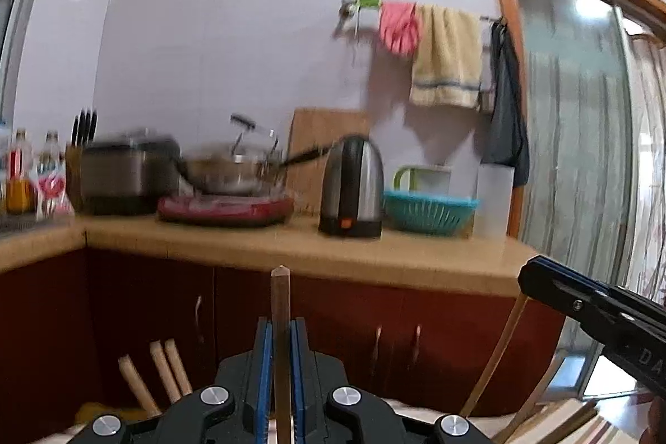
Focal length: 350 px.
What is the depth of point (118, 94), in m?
1.269
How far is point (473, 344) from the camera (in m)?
0.563
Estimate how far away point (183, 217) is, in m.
0.779
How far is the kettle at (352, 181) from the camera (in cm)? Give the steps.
True size ≈ 21.7 cm
Opposite edges: (349, 236), (355, 134)
Apparent size = √((355 - 349)² + (236 - 134)²) = 102 px
Depth = focal length × true size / apparent size = 350 × 21.7 / 102 = 74.5 cm
